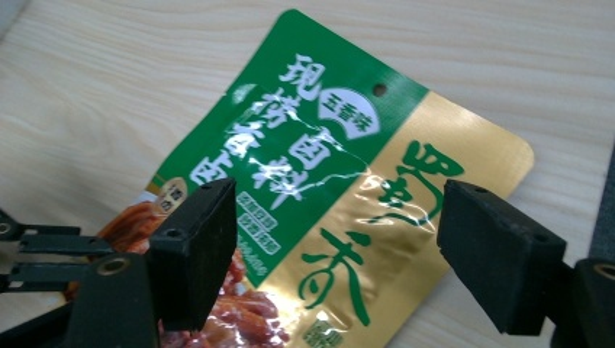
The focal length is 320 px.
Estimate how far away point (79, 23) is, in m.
0.274
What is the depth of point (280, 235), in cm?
15.8
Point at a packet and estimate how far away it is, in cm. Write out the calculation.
Pixel: (340, 142)
Endpoints: (200, 123), (417, 303)
Size in the image = √((417 − 200)² + (303 − 123)²) = 282 px
True size ≈ 15.5 cm
Depth = focal length × true size ÷ size in the image = 320 × 15.5 ÷ 282 = 17.6 cm
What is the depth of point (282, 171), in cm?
17.0
